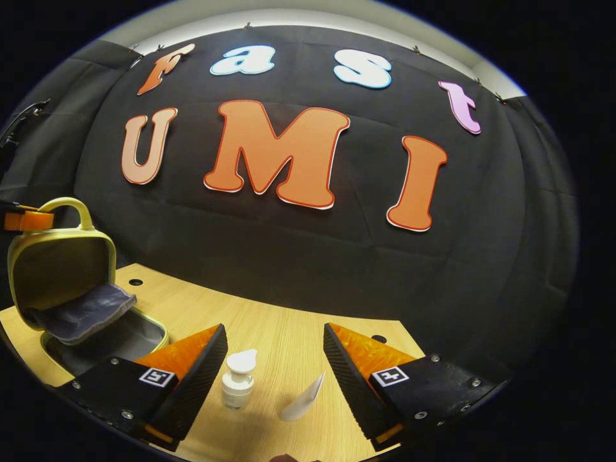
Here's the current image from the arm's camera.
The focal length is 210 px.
[request] I want to know how far the white pump bottle near (237, 380) is from the camera. (in m) Roughly is fine. Number only.
[reply] 0.18
[request] distance camera pixel (130, 349)
(in m) Roughly is fine. Number only.
[reply] 0.23
[request] distance camera pixel (395, 278)
(in m) Roughly is fine. Number only.
[reply] 0.58
[request] Range to pixel (178, 148) in m? Roughly is fine. Number only.
[reply] 0.47
[request] Give an estimate of the distance between pixel (395, 278) and the white pump bottle near (237, 380). (in m) Roughly is fine. Number only.
[reply] 0.53
[request] Tell me which of pixel (149, 342) and pixel (348, 133) sits nearer to the lens.
[reply] pixel (149, 342)
[request] Determine whether pixel (263, 151) is positioned at a distance of less than 0.37 m from the camera.
[reply] Nope
